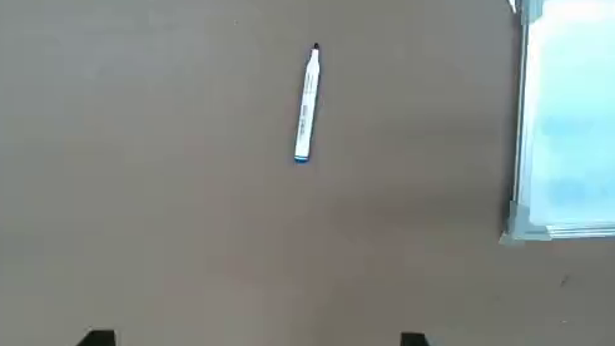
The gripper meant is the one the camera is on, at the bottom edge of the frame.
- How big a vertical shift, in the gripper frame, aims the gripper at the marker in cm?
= up: 12.9
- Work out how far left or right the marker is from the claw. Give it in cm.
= right: 3.2
